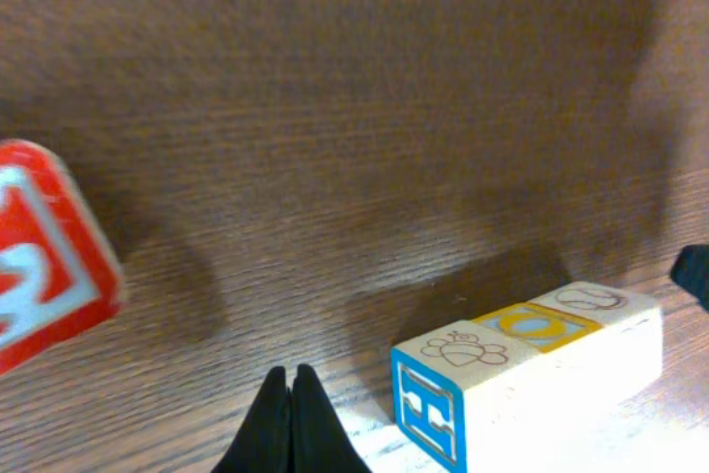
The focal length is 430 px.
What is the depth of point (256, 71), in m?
0.11
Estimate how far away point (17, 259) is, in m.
0.06
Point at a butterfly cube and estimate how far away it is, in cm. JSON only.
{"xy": [514, 373], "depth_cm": 11.4}
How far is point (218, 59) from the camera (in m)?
0.10
